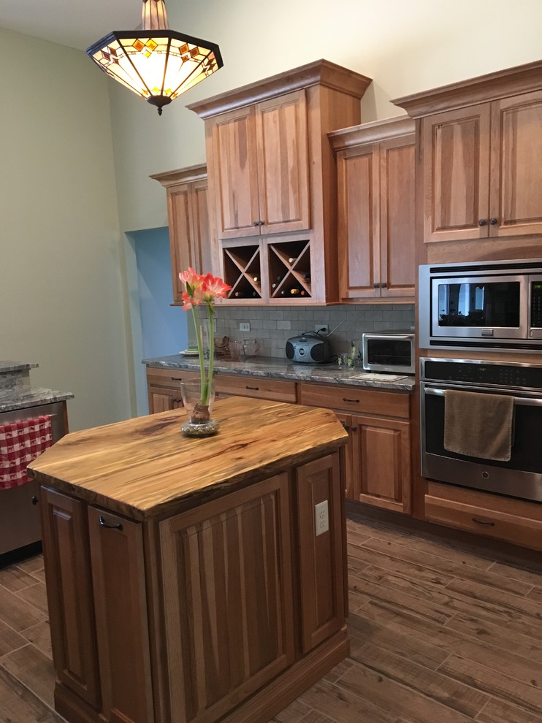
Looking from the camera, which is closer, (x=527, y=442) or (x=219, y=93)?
(x=527, y=442)

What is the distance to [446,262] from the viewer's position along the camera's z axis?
127 inches

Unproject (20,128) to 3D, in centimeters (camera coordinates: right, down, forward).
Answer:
(-216, -201, 516)

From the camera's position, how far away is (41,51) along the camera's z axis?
5254mm

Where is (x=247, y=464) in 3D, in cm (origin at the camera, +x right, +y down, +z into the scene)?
(-8, 34, 196)

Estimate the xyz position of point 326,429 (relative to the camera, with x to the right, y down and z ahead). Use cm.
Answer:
(22, 27, 239)

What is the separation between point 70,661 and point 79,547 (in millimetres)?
473

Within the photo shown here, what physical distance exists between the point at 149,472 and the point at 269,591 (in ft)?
2.05

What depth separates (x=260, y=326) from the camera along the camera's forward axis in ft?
16.3

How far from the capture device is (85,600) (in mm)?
1980

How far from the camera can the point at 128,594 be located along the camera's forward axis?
5.88ft

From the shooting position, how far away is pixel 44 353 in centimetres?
546

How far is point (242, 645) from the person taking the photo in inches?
79.5

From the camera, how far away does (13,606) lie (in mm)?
2996

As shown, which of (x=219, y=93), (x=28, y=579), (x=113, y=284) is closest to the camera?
(x=28, y=579)

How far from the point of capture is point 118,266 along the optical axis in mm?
6004

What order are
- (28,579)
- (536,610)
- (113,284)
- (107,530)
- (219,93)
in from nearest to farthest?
(107,530) → (536,610) → (28,579) → (219,93) → (113,284)

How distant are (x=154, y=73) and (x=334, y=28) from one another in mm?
2305

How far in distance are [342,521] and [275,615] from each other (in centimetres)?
45

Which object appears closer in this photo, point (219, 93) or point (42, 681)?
point (42, 681)

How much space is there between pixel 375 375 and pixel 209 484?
210 centimetres

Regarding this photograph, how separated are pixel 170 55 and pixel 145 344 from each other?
4.08 meters
